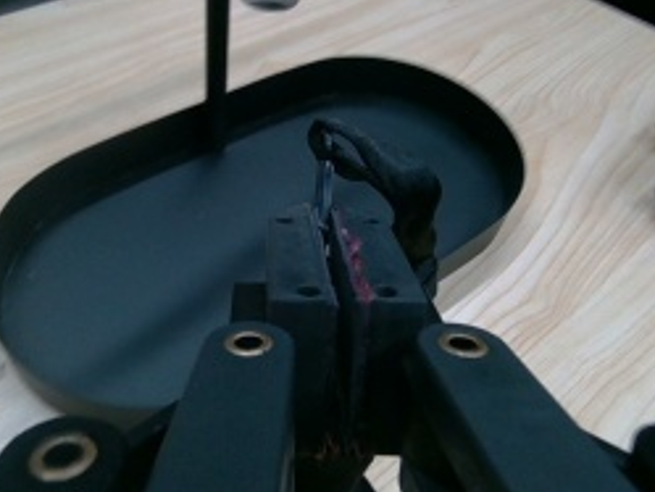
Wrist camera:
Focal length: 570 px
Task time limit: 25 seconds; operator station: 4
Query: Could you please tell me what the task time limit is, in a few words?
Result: 25 seconds
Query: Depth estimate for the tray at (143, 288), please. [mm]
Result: 269
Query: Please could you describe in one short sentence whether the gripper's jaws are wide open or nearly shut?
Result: The gripper's jaws are nearly shut.
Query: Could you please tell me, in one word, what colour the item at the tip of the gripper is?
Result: Black
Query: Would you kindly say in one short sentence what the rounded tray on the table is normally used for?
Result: It is normally used to hold or organise small items.
